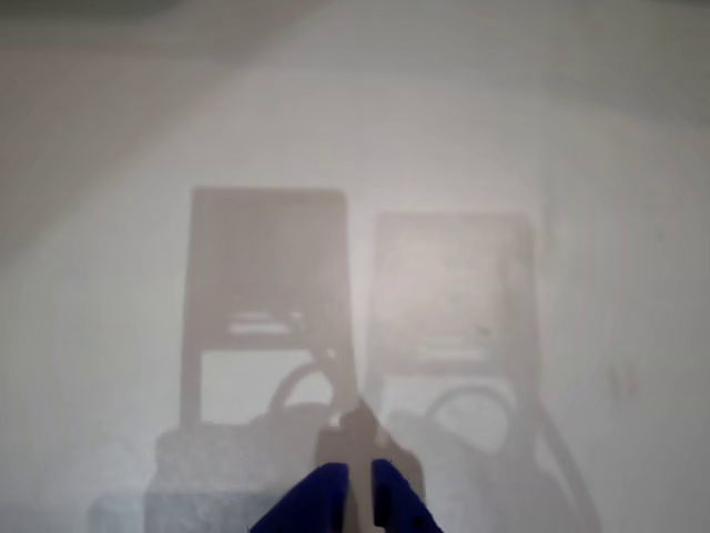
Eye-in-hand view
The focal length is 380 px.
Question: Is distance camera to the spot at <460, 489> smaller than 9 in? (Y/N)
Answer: Y

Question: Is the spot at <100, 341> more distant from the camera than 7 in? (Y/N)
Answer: N

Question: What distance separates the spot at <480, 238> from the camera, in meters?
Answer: 0.12 m

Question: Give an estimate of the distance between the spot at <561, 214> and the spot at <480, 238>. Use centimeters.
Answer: 3 cm

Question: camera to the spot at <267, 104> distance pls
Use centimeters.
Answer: 13 cm

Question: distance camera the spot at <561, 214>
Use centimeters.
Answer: 12 cm

